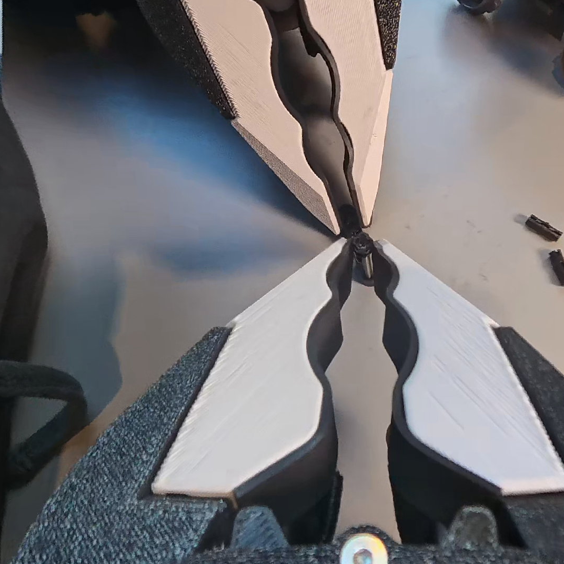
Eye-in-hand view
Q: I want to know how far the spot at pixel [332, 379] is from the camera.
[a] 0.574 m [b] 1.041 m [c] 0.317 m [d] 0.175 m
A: [d] 0.175 m
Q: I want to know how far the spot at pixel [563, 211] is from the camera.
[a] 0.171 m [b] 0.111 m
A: [a] 0.171 m
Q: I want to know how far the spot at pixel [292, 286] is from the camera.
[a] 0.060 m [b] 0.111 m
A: [b] 0.111 m
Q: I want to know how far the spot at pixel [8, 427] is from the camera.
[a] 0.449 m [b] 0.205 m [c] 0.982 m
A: [b] 0.205 m
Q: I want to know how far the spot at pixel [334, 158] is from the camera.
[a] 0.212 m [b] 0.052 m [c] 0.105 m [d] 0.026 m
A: [a] 0.212 m
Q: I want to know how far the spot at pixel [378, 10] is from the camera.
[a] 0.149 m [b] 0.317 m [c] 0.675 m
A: [a] 0.149 m
